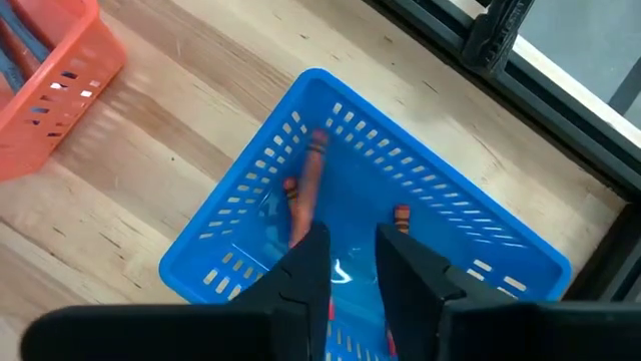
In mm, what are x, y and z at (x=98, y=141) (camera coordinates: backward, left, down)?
(-189, 134, -22)

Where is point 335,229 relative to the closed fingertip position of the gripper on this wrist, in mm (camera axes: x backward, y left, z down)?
(-89, 6, 11)

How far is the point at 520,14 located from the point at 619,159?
111 mm

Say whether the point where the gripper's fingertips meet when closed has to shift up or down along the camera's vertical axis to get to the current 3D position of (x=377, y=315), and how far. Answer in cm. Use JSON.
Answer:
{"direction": "down", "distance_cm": 6.6}

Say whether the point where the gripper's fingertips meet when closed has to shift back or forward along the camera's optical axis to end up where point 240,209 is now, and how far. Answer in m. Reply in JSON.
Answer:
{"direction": "forward", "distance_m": 0.062}

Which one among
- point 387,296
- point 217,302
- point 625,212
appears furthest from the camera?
point 625,212

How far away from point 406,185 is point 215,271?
114 mm

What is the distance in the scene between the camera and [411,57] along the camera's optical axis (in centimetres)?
20.1

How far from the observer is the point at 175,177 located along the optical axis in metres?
0.192

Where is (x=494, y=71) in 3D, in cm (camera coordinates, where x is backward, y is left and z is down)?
(-17.7, -9.2, -6.0)

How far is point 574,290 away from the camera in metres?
0.208

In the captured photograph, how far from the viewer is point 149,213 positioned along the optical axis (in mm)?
191

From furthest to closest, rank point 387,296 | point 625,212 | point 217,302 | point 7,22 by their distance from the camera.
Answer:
point 625,212, point 7,22, point 217,302, point 387,296

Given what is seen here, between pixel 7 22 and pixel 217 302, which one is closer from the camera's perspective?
pixel 217 302

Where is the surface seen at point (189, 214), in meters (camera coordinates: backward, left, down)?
(-0.193, 0.082, 0.020)

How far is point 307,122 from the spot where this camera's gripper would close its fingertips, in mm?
85

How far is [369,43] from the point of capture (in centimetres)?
19.9

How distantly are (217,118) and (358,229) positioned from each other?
107 millimetres

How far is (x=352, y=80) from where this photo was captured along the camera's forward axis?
0.199m

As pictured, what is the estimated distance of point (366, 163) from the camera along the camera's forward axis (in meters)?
0.194

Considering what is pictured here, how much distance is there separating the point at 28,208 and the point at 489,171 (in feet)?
0.912

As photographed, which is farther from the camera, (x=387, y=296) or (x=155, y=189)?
(x=155, y=189)

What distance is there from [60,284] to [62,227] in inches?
1.32

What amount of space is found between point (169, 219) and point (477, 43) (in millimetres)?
202

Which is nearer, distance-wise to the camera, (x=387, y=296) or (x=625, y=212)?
(x=387, y=296)

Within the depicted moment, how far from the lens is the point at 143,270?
0.629 ft

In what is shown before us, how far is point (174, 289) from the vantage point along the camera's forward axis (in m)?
0.137
